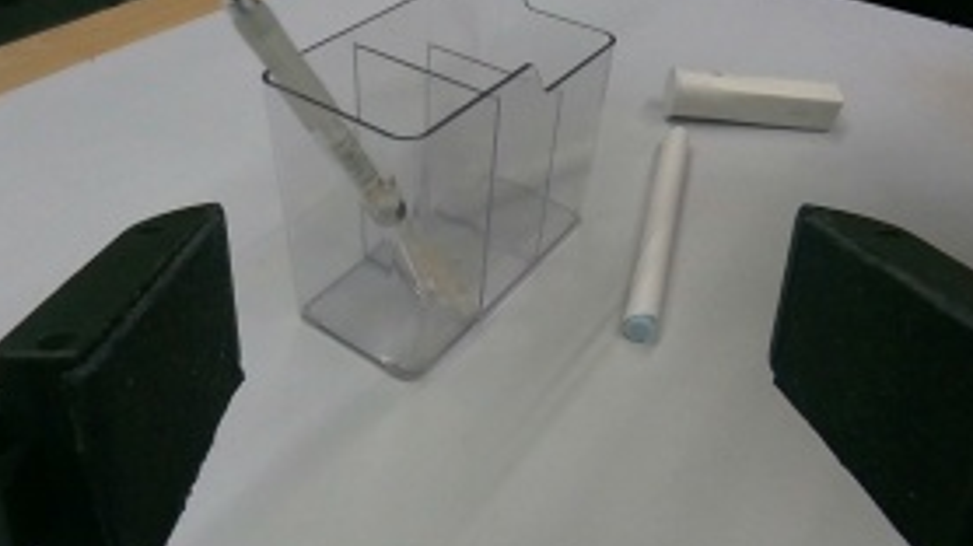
the organizer width, estimated: 14.7cm
the organizer distance to camera: 24.9cm
sensor-to-slim white stick distance: 36.3cm
distance the organizer located at x=509, y=138 to the slim white stick located at x=670, y=162: 14.2cm
